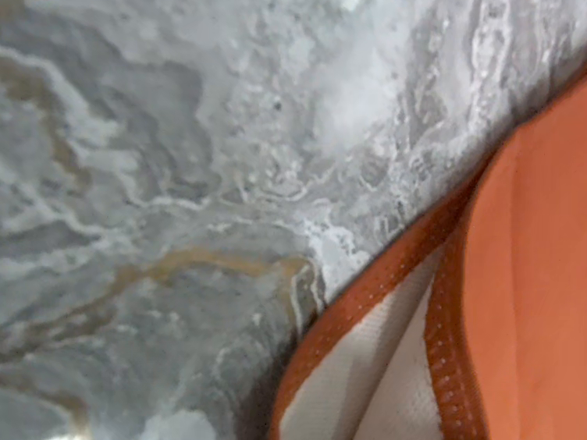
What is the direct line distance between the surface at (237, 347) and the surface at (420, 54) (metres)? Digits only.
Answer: 0.057
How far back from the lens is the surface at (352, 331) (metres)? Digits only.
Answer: 0.106
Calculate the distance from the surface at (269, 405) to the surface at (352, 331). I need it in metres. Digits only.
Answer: 0.021
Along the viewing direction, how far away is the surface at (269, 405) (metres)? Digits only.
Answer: 0.101
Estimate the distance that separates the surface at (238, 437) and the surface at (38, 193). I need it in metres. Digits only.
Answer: 0.055
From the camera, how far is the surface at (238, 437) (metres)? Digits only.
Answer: 0.099
